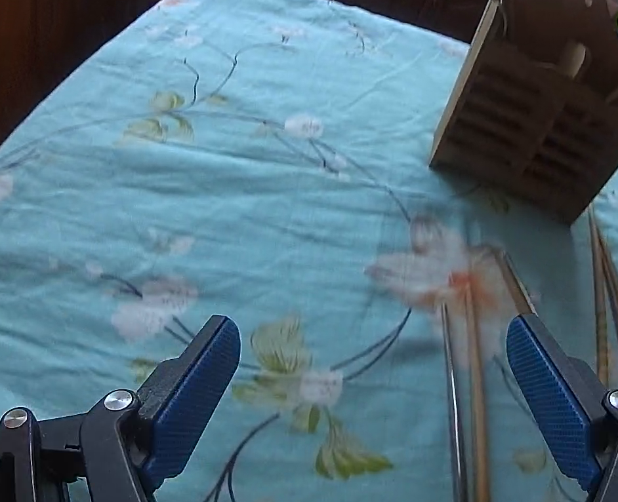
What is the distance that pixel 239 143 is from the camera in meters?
0.271

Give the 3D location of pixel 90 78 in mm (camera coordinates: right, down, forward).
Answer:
(-191, -138, 286)

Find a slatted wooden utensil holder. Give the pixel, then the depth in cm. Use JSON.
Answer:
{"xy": [540, 122], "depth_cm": 24.2}

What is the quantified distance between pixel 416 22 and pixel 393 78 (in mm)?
921

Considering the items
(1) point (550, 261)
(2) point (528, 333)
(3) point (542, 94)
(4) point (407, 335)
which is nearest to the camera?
(2) point (528, 333)

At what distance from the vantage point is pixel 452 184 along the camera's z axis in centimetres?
29.1

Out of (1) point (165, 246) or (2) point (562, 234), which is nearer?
(1) point (165, 246)

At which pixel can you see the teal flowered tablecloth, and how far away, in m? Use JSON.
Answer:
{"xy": [193, 187], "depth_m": 0.238}

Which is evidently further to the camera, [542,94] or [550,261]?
[550,261]

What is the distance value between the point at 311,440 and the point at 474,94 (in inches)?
9.33

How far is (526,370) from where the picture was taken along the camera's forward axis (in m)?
0.097

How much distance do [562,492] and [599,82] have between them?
0.974ft

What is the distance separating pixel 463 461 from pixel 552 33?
29.9cm

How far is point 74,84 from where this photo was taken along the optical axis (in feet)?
0.914

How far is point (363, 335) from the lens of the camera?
7.86 inches

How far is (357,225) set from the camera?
0.805ft

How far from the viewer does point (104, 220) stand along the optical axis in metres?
0.209

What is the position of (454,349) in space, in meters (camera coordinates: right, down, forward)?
(0.076, 0.054, 0.203)

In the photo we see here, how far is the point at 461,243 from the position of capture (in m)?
0.254
